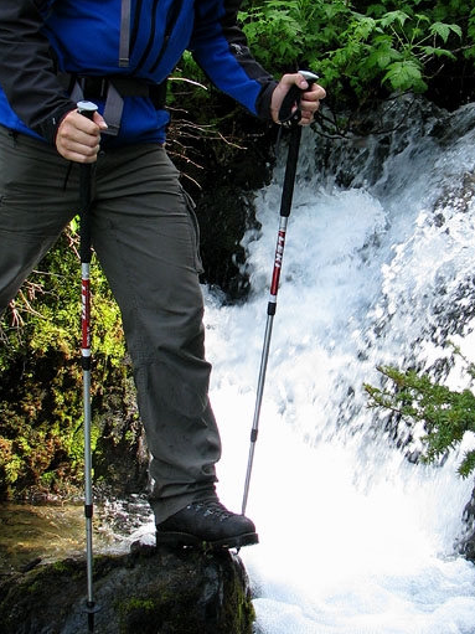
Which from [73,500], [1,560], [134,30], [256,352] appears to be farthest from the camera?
[256,352]

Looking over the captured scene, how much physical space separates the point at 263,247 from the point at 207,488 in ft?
15.2

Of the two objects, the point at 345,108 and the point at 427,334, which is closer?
the point at 427,334

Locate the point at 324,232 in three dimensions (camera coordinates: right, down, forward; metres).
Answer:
(0.73, -0.71, 8.74)

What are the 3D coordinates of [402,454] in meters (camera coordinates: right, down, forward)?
(1.12, 0.93, 7.05)

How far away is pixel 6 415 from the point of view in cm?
667

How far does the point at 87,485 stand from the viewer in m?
4.34

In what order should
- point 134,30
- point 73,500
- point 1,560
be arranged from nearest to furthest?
point 134,30 → point 1,560 → point 73,500

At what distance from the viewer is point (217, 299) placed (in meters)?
8.83

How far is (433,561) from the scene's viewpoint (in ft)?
20.3

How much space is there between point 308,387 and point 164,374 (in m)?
3.89

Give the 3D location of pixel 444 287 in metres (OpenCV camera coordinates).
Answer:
(1.53, -0.22, 7.61)

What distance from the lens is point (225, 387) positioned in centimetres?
829

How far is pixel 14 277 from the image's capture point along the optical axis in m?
4.14

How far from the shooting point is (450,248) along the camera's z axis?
25.8ft

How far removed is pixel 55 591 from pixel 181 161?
4949 millimetres

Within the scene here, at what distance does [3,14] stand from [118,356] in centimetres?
370

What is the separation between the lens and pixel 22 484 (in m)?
6.64

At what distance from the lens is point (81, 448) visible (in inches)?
272

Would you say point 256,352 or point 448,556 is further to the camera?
point 256,352

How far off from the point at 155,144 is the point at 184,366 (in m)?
0.91

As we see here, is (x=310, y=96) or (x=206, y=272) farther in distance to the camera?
(x=206, y=272)

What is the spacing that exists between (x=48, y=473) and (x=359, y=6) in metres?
4.91
